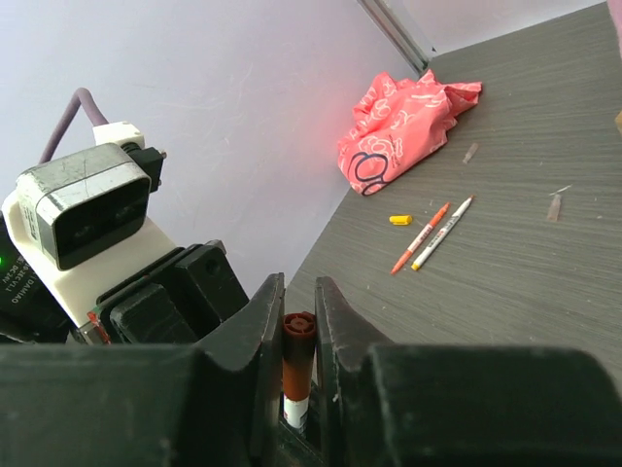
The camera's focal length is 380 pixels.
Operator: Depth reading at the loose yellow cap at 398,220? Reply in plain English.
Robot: From the viewpoint of this photo, the loose yellow cap at 398,220 is 62.1 cm away.
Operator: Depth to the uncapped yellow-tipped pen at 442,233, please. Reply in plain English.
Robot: The uncapped yellow-tipped pen at 442,233 is at a depth of 53.9 cm.
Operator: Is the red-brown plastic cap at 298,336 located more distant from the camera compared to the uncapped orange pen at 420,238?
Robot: nope
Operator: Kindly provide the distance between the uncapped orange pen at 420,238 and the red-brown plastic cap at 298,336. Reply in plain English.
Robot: A string stretched from the uncapped orange pen at 420,238 to the red-brown plastic cap at 298,336 would measure 48.5 cm.
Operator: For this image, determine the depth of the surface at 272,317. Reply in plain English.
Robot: The image puts the surface at 272,317 at a depth of 9.9 cm.
